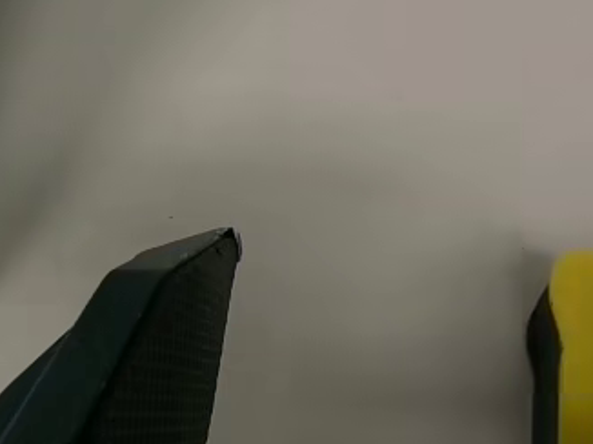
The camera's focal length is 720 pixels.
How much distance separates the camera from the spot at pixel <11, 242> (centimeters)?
Around 16.6cm.
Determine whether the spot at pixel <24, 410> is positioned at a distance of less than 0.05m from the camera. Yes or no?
No.
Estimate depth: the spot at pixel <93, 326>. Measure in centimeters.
Around 7.4cm.
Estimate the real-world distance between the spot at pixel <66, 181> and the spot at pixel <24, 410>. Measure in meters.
Around 0.110m.
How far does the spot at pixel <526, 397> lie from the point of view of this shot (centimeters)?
Around 14.4cm.
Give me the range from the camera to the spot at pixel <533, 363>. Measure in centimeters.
Around 14.1cm.
